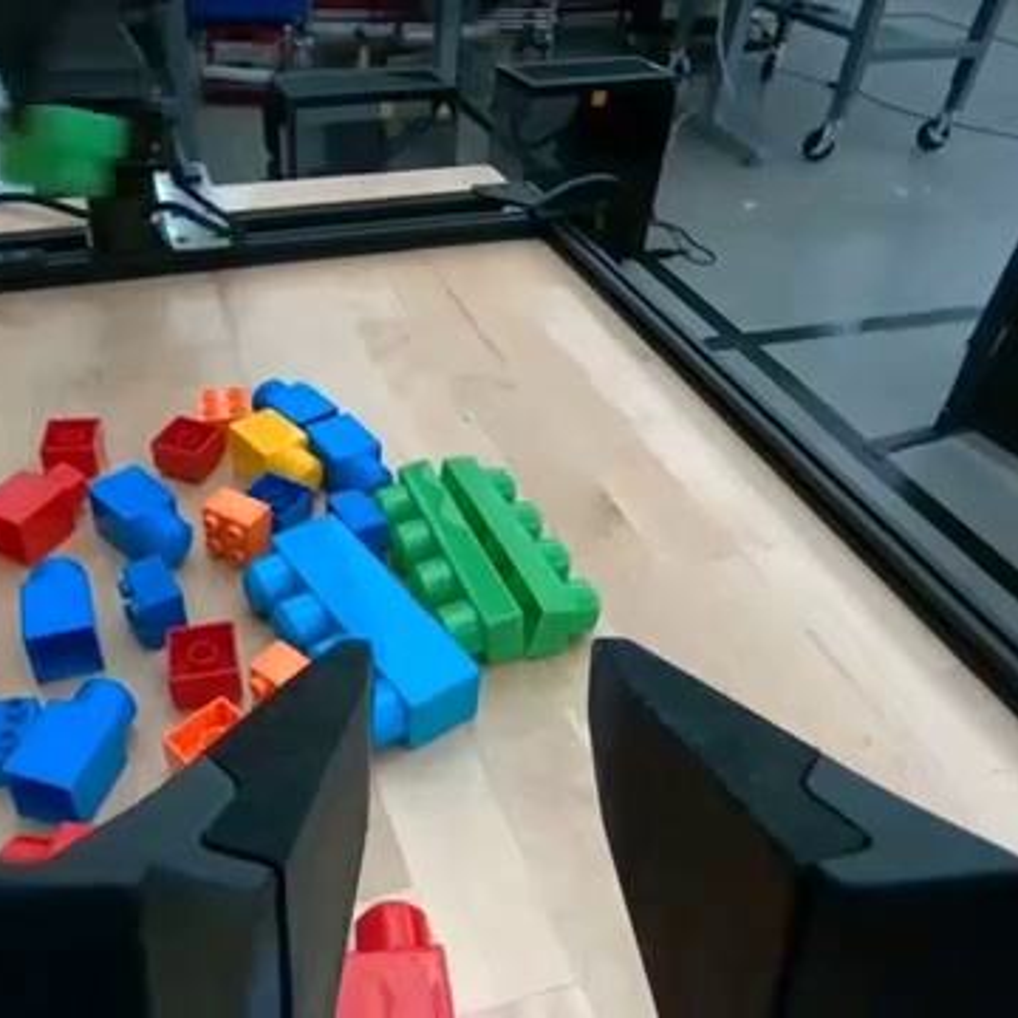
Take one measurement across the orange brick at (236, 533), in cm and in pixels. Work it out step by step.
Physical span ≈ 3.9 cm
Edges: (236, 490), (236, 564)
Span in pixels = 564 - 490 = 74 px
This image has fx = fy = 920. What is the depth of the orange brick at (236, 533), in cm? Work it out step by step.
Depth = focal length · physical span / span in pixels = 920 · 3.9 / 74 = 48.5 cm
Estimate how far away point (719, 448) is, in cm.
58.8
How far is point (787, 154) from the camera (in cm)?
355.1
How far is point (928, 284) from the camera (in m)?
2.690
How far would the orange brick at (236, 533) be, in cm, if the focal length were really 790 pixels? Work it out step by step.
Depth = focal length · physical span / span in pixels = 790 · 3.9 / 74 = 41.6 cm
